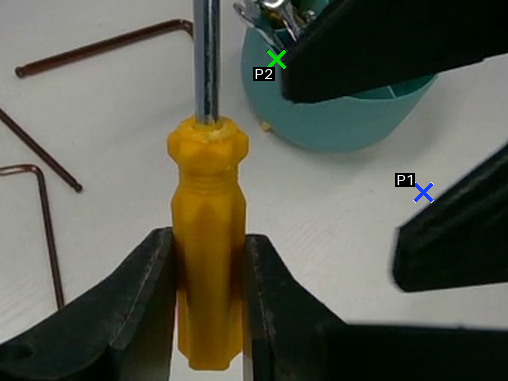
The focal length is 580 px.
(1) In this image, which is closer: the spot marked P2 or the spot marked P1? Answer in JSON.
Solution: {"result": "spot marked P2"}
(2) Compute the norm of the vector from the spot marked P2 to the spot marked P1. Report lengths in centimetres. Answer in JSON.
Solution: {"result_cm": 17.4}
